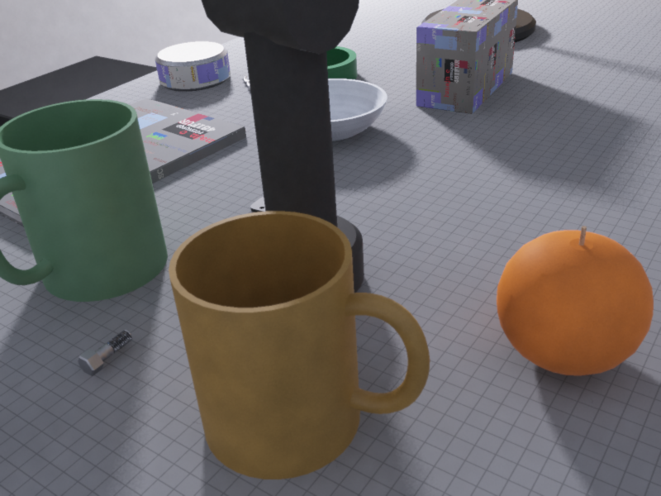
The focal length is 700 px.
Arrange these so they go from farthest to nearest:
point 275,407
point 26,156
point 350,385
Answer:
point 26,156, point 350,385, point 275,407

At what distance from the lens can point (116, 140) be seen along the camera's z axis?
0.423 m

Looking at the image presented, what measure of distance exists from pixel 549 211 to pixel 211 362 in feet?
1.061

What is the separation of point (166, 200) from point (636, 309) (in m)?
0.379

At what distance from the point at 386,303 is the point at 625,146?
0.409 meters

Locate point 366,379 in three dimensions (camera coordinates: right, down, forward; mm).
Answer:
(20, 73, 386)

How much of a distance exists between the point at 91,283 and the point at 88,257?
2.1cm

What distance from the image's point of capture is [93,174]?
0.421 m

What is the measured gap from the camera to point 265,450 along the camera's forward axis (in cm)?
32.1

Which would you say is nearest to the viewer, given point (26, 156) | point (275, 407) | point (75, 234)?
point (275, 407)

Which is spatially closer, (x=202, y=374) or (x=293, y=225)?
(x=202, y=374)

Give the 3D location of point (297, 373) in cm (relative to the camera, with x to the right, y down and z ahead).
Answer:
(-1.4, 5.4, 29.9)

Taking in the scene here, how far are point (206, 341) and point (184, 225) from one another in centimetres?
26.2

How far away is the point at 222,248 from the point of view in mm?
345

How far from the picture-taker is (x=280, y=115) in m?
0.382

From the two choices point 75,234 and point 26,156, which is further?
point 75,234

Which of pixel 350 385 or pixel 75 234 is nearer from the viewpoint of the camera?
pixel 350 385

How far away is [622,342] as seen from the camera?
0.341m

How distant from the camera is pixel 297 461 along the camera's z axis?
0.327m

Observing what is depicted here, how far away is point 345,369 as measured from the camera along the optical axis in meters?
0.321

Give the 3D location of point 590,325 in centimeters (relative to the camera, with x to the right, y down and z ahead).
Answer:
(12.5, 3.7, 33.5)

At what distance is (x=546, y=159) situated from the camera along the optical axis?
602mm

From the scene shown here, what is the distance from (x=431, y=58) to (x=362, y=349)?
0.382 meters
